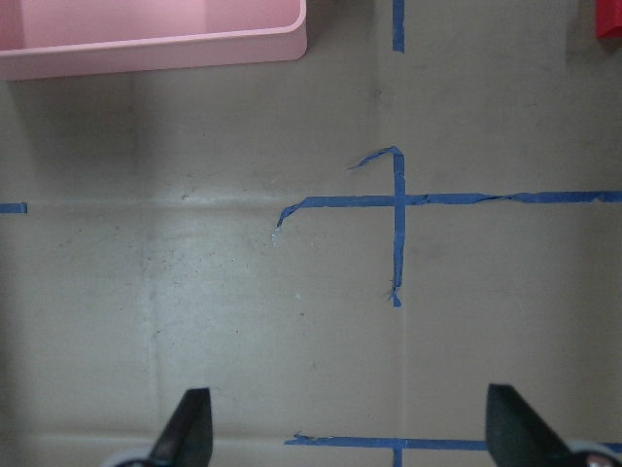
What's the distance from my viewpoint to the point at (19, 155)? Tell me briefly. Around 45.2 centimetres.
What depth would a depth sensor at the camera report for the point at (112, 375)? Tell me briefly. 46.9 centimetres, roughly.
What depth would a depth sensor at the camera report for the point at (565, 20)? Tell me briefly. That's 39.5 centimetres.
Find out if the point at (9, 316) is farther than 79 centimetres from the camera no
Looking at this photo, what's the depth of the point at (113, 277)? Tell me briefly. 45.8 centimetres, roughly.
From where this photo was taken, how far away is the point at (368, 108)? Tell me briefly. Approximately 41.8 centimetres.
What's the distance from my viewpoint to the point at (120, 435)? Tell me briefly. Close to 47.6 centimetres.
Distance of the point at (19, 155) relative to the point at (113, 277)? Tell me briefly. The distance is about 15.4 centimetres.
